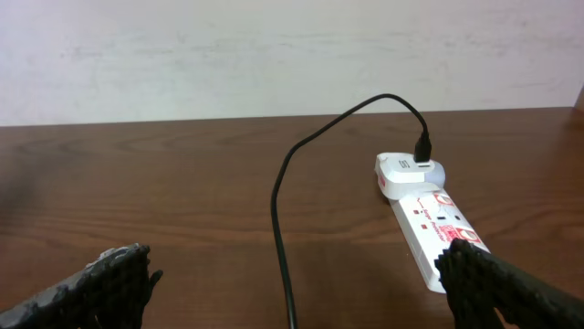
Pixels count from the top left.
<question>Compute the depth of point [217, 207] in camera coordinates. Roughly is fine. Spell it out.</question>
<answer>Three hundred seventy-six millimetres.</answer>
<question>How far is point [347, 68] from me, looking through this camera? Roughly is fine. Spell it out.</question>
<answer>Five hundred sixty-three millimetres.</answer>
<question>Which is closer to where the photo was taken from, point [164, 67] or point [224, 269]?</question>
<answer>Point [224, 269].</answer>
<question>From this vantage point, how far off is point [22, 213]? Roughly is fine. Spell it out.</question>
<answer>Three hundred ninety-three millimetres.</answer>
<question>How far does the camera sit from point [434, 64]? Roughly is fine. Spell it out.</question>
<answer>Five hundred fifty-six millimetres.</answer>
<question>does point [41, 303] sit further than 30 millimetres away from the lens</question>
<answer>Yes.</answer>
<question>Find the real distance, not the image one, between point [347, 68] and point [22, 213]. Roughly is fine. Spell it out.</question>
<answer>Five hundred fifty-six millimetres.</answer>
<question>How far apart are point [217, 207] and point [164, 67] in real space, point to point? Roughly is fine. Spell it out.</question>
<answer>Three hundred forty-three millimetres.</answer>
